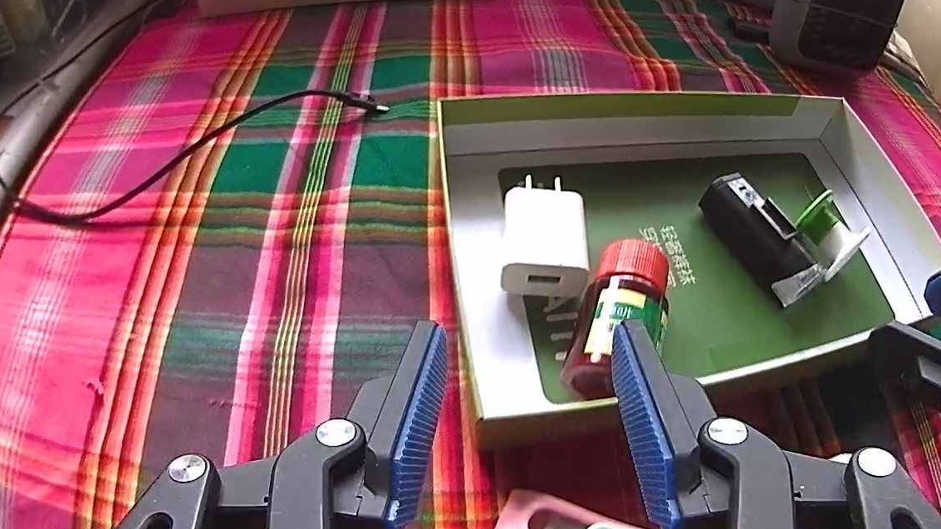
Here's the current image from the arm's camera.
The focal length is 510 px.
If a hook dragged the red-lidded jar horizontally until it reached the nearer side edge of the picture, would it move right or left?
right
In an upside-down mirrored copy of this picture, flipped only top to bottom, which half holds the red-lidded jar: right or left?
right
